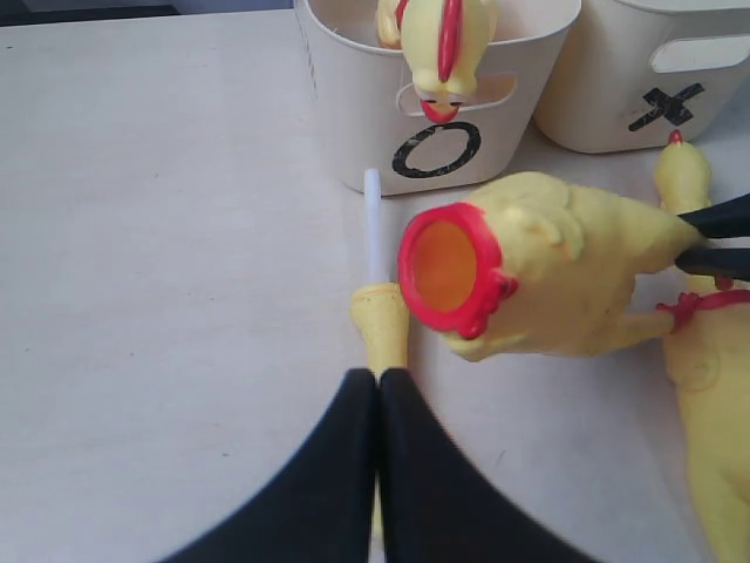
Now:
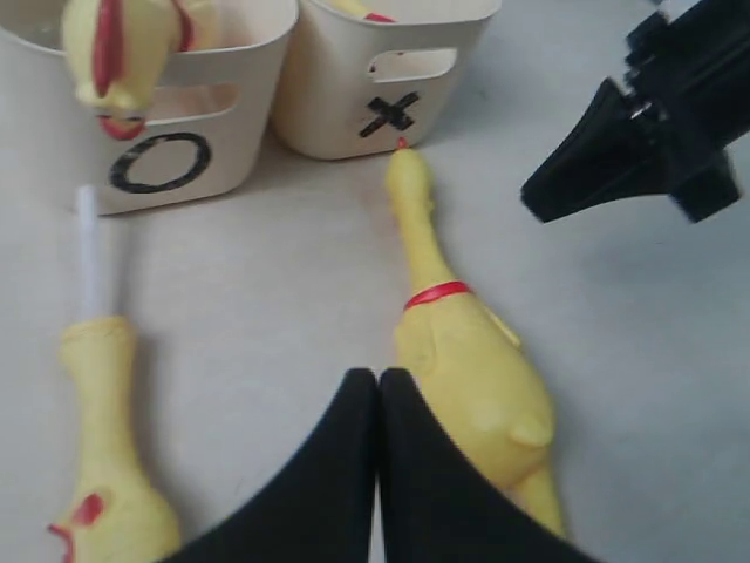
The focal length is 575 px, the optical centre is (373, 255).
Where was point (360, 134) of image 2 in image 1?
[629, 127]
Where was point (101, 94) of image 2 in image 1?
[444, 79]
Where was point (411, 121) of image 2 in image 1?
[690, 115]
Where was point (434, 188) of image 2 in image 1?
[711, 186]
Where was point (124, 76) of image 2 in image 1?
[458, 63]
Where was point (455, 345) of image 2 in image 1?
[737, 357]
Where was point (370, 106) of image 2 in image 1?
[646, 97]
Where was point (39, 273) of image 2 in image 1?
[328, 243]
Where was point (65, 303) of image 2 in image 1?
[347, 269]
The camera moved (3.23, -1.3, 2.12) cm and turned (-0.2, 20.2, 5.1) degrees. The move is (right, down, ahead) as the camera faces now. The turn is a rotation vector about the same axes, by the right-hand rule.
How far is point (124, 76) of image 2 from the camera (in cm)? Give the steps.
Same point in image 1: (458, 63)
Lens distortion: small
With the camera's turn undone = (458, 63) rotated by (0.2, -20.2, -5.1) degrees = (235, 60)
Disparity in x = 235 - 124 = 111 px
Pixels from centre = 235 - 373 = -138 px
Depth = (focal length × move right - pixels from centre × move ahead) / disparity = (575 × 3.23 - (-138) × 2.12) / 111 = (1857.25 - (-292.56)) / 111 = 2149.81 / 111 = 19.4 cm
